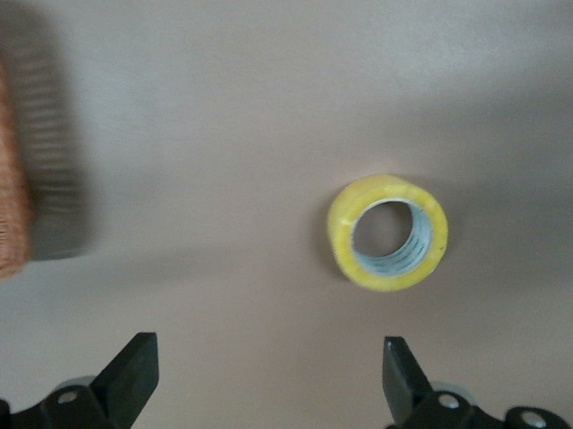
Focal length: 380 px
Suppose the fingertips of the gripper sit at the origin. Along the camera axes, x right, y down, z forward, where is the tape, in inches?
[4.3, 0.0, 8.8]
